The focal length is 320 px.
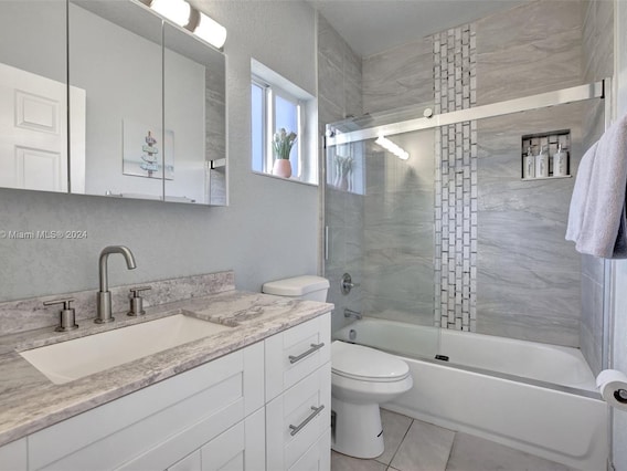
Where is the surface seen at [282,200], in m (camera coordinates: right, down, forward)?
(-0.20, -0.21, 1.94)

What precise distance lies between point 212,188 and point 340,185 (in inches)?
47.1

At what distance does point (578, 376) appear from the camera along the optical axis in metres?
1.96

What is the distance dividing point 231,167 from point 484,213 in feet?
6.46

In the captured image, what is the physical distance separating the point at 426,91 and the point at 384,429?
2550 millimetres

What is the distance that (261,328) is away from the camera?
961 millimetres

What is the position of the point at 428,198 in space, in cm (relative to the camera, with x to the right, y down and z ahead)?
(83, -27, 234)

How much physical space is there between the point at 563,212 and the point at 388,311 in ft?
4.52

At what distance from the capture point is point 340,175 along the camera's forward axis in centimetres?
241

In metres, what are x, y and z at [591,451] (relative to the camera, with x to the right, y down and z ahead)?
(1.34, 1.04, 1.60)

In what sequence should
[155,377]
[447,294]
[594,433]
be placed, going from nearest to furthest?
1. [155,377]
2. [594,433]
3. [447,294]

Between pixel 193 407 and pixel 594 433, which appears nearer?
pixel 193 407

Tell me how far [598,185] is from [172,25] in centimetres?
171

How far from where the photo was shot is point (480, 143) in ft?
8.26

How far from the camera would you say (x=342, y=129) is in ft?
7.74

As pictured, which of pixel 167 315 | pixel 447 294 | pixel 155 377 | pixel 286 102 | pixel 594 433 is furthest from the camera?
pixel 447 294

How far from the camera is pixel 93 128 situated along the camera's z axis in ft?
3.33

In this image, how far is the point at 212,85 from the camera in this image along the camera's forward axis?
1.44 meters

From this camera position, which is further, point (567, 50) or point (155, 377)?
point (567, 50)

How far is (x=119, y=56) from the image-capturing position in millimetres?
1096

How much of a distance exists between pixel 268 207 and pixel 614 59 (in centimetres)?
179

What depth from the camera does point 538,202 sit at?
92.5 inches

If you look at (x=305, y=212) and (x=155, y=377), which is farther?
(x=305, y=212)
